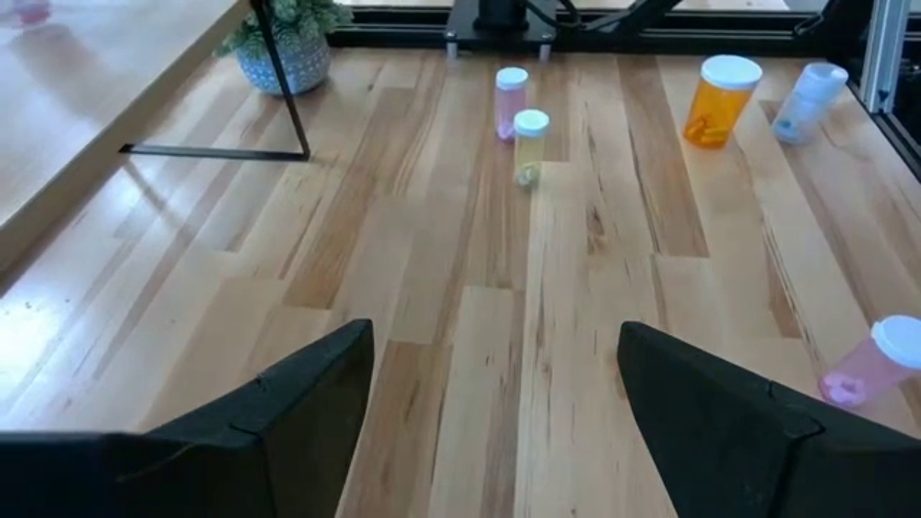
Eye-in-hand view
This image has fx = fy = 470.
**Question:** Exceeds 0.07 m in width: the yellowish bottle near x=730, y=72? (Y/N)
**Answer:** N

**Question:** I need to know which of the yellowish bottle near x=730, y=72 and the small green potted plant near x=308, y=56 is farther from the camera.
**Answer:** small green potted plant

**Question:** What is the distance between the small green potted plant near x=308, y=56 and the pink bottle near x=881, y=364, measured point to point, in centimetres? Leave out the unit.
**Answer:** 50.3

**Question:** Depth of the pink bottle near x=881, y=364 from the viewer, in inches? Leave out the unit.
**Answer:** 9.0

